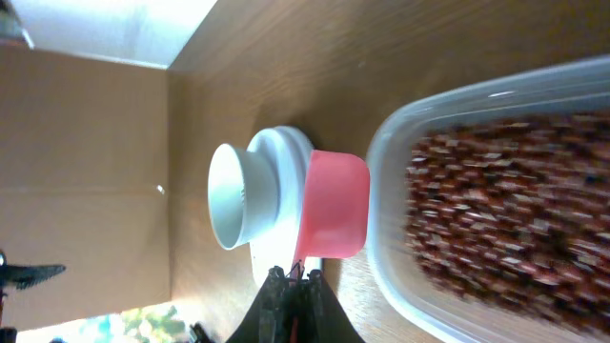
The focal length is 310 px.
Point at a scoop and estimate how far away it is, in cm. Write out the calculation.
Pixel: (337, 181)
Opposite edges: (328, 257), (343, 154)
Size in the image = sqrt((343 - 328)**2 + (257 - 154)**2) = 104 px
Actual size ~ 4.1 cm
Depth = focal length * actual size / size in the image = 310 * 4.1 / 104 = 12.2 cm
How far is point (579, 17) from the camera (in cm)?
15.9
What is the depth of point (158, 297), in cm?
106.4
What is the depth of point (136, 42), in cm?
85.3
